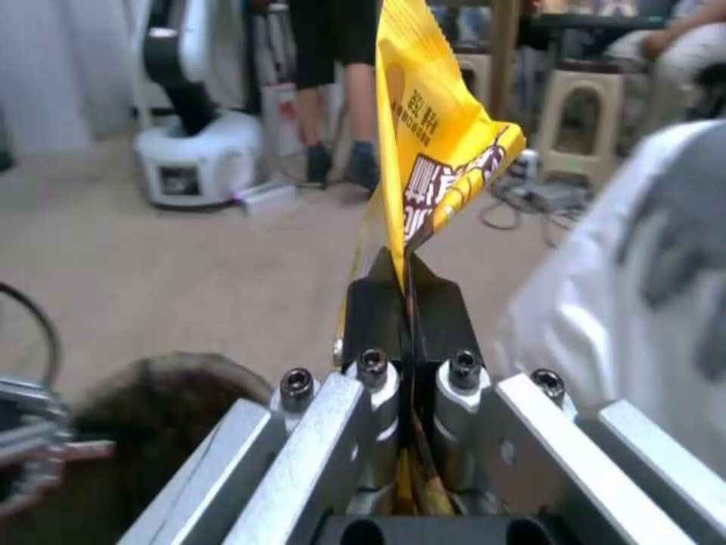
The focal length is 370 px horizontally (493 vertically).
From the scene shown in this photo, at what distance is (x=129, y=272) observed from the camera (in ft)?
3.999

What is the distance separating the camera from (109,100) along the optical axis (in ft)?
7.630

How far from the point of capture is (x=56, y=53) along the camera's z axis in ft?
6.261

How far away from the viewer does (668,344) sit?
1.291 ft

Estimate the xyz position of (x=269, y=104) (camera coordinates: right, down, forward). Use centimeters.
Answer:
(-47.9, -62.5, 185.3)

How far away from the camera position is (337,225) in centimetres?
145.7

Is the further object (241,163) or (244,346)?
(241,163)

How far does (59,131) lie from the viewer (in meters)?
2.028

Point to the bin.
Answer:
(167,402)

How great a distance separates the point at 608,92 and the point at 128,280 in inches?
69.67

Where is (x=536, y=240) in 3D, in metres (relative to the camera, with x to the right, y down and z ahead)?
(0.652, -0.088, 1.405)

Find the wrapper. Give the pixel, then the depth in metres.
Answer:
[431,160], 0.137 metres

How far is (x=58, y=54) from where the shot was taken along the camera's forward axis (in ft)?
6.281

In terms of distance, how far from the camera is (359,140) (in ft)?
4.920

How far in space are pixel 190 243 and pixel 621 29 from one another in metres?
1.726

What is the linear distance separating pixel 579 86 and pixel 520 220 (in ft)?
1.400

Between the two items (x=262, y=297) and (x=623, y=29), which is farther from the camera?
(x=623, y=29)

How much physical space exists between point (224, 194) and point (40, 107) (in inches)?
50.67

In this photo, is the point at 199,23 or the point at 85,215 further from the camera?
the point at 85,215
